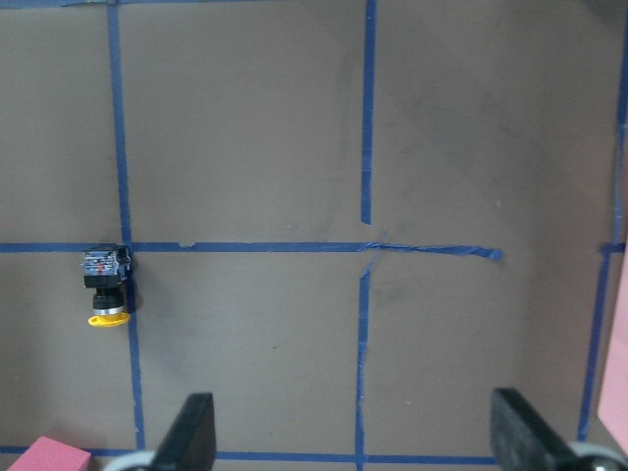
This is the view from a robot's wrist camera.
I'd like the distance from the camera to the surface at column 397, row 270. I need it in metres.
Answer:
0.458 m
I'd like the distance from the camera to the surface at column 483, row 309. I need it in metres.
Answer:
0.461 m
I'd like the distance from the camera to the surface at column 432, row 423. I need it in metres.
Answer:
0.486 m
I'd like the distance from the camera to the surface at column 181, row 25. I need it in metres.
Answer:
0.426 m
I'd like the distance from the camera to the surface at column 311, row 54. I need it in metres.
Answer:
0.426 m
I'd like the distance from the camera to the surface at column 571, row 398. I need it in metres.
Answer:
0.474 m
